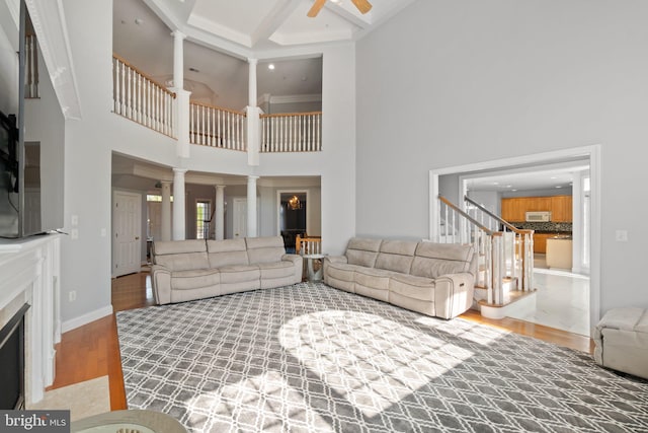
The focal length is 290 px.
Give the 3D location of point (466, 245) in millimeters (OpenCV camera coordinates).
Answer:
(2090, 431, 4258)

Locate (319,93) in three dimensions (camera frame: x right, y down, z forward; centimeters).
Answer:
(-14, -379, 897)

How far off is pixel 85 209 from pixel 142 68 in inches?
219

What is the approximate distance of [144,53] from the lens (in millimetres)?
6805

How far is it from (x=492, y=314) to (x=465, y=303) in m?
0.39

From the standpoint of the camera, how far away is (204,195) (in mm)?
10695

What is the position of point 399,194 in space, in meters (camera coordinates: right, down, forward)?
(1.45, -0.43, 5.59)

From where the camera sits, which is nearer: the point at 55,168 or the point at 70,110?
the point at 55,168

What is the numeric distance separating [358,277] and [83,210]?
403 centimetres

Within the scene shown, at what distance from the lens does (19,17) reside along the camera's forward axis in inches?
53.2

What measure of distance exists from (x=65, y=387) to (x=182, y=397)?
106 centimetres

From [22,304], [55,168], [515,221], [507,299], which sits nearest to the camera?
[22,304]

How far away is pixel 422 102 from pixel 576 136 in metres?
2.39

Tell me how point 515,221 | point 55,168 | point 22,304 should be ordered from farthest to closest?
point 515,221 → point 55,168 → point 22,304

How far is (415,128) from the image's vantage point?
526 centimetres

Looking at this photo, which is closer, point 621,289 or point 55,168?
point 55,168

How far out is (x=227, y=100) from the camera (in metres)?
9.34

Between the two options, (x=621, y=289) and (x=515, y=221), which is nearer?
(x=621, y=289)

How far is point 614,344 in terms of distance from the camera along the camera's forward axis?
245 centimetres

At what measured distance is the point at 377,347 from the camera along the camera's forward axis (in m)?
2.94

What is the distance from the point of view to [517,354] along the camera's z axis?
2.82 metres

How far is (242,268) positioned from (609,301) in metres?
4.90

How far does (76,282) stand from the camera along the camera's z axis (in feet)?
12.0
